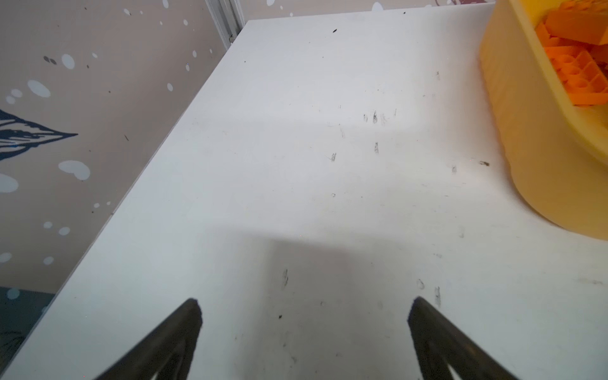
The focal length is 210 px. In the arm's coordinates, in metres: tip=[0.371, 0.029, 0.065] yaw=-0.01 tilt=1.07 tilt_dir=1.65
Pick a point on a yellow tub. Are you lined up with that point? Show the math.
Yellow tub: at (539, 157)
Spot straight below the gripper: (313, 319)
Offset right in the image ≈ 0.145 m
Offset up in the image ≈ 0.074 m
Image right, in the arm's axes = (cos(yaw), sin(yaw)) = (cos(-0.01), sin(-0.01)) = (1.000, -0.010)
Image up, in the arm's axes = (-sin(yaw), cos(yaw)) = (0.010, 1.000)
Move = offset right × image right + offset up × image up = 0.145 × (1.000, -0.010) + 0.074 × (0.010, 1.000) = (0.146, 0.073) m
New position = tip + move = (0.371, 0.029) + (0.146, 0.073) = (0.517, 0.102) m
Length of the move = √(0.146² + 0.073²) = 0.163 m
Lined up (within 0.02 m)? 0.163 ≥ 0.02, so no
